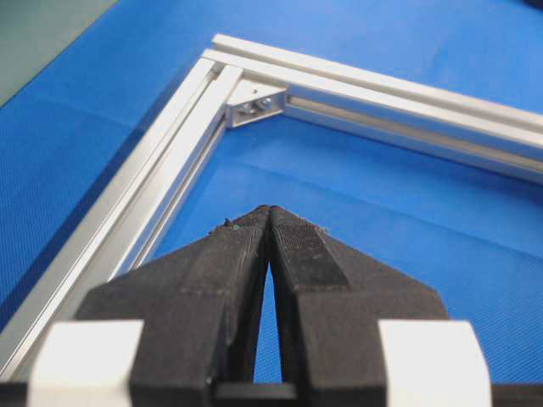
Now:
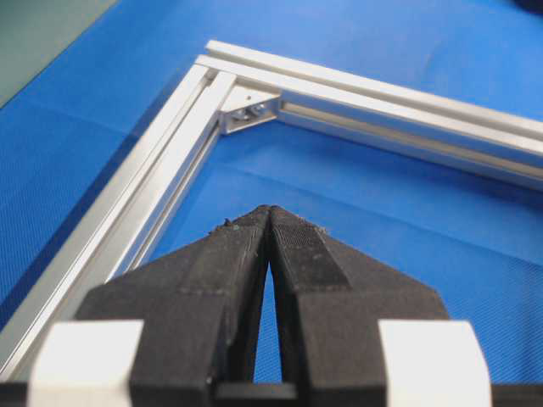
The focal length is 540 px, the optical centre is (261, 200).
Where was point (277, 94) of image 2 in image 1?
[284, 88]
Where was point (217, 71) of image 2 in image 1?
[224, 65]
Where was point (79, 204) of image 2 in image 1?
[86, 197]
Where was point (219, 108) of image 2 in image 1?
[225, 102]
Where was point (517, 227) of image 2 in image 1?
[524, 221]
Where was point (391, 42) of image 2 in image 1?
[397, 37]
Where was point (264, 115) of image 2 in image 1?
[270, 109]
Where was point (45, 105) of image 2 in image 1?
[51, 99]
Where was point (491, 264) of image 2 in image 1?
[498, 258]
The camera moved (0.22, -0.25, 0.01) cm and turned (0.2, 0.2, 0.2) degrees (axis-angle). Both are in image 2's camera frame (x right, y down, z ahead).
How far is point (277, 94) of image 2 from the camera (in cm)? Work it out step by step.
Match in image 1: (284, 88)
Lens distortion: small
Corrected for the turn = (284, 88) rotated by (-0.2, -0.2, -0.2) degrees = (282, 90)
Parallax in x = 282 - 277 = 5 px, too small to triangulate
Depth by eye ≈ 32.1 cm
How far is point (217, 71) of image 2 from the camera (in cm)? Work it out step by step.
Match in image 1: (224, 65)
Lens distortion: small
Corrected for the turn = (224, 65) rotated by (-0.2, -0.2, -0.2) degrees = (222, 67)
Parallax in x = 222 - 217 = 5 px, too small to triangulate
Depth by eye ≈ 32.8 cm
